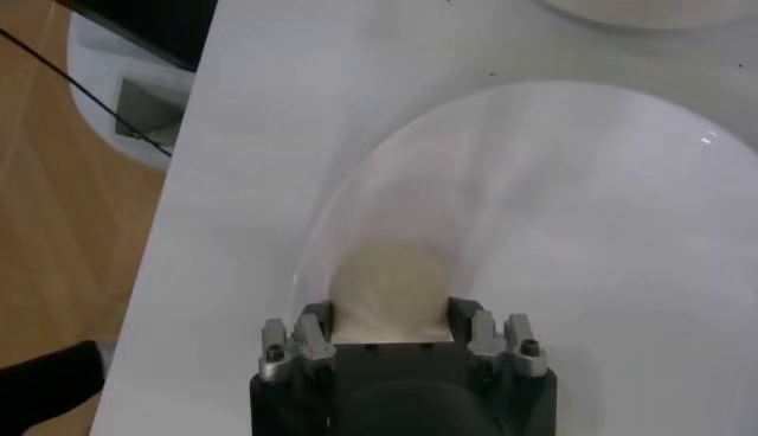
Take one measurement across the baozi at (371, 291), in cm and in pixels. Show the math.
Actual size ≈ 6.9 cm
Edge pixels: (329, 293), (447, 289)
Size in the image = √((447 − 329)² + (293 − 289)²) = 118 px
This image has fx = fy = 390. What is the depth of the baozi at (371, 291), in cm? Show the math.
Depth = focal length × actual size ÷ size in the image = 390 × 6.9 ÷ 118 = 22.8 cm
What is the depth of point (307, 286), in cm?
23.8
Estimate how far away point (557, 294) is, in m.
0.243
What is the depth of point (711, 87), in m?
0.245
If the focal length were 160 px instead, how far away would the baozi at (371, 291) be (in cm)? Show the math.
Depth = focal length × actual size ÷ size in the image = 160 × 6.9 ÷ 118 = 9.4 cm
